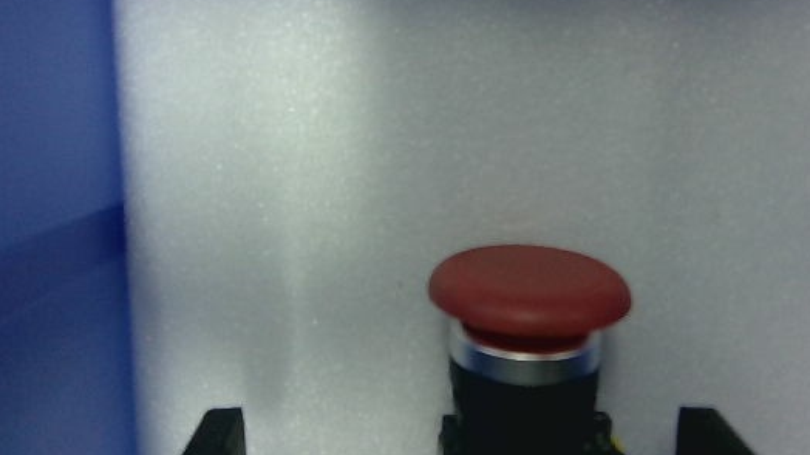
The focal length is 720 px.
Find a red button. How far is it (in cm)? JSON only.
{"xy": [523, 297], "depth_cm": 13.0}
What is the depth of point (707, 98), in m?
0.160
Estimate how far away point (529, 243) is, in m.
0.165
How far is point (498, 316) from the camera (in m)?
0.128
